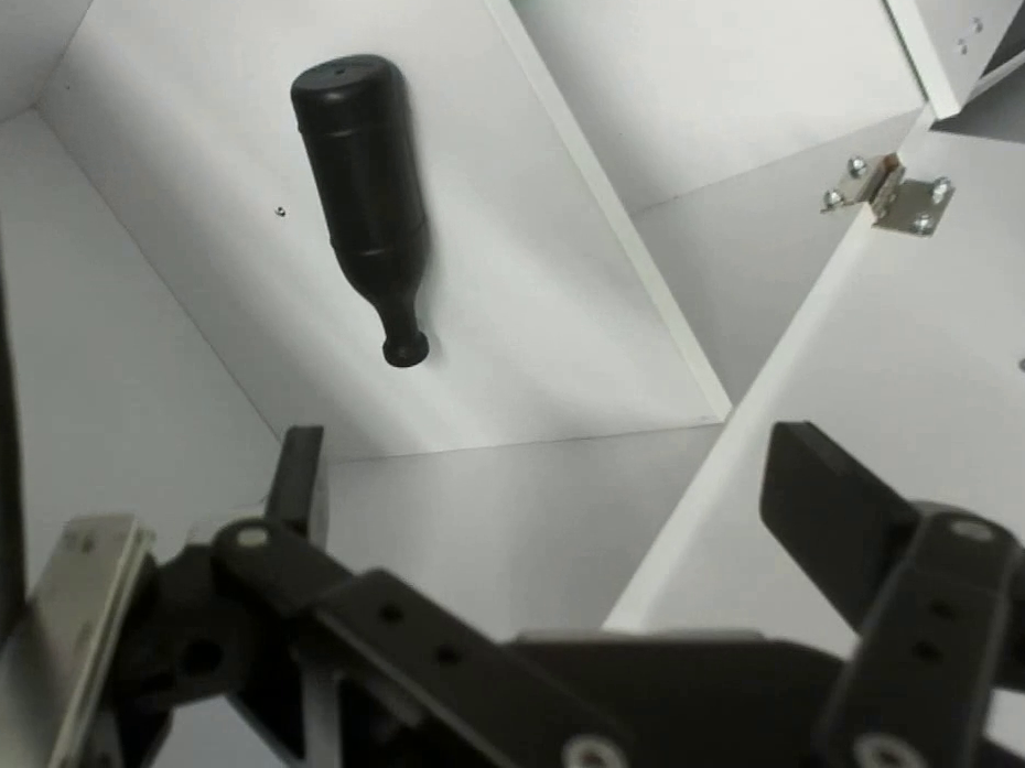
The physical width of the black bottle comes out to 3.4 cm.
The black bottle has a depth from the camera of 24.9 cm.
